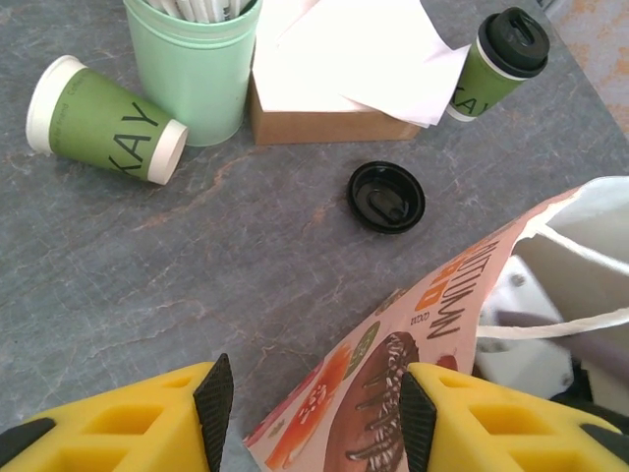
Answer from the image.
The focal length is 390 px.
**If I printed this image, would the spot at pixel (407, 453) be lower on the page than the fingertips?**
Yes

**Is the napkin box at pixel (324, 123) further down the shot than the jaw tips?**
No

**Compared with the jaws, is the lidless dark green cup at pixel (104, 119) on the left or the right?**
Left

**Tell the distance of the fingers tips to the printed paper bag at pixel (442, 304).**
8.0 cm

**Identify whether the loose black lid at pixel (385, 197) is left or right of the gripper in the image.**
Right

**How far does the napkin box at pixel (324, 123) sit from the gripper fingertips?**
37.0 cm

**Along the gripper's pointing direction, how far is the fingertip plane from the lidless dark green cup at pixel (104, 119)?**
26.0 cm

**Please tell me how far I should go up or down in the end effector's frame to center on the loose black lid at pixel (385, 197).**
8.2 cm down

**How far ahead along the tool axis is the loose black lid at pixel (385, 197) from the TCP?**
35.6 cm

